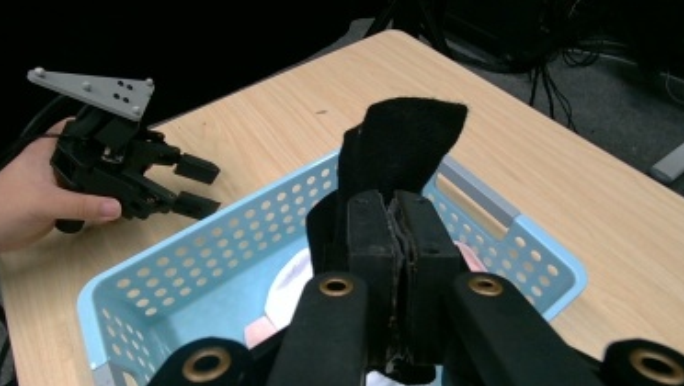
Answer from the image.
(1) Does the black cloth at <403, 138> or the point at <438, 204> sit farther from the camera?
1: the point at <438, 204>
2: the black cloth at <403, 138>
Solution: 1
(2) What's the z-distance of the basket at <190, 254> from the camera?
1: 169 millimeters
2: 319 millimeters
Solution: 2
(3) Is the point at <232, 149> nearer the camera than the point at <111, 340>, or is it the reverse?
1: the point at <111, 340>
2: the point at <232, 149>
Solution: 1
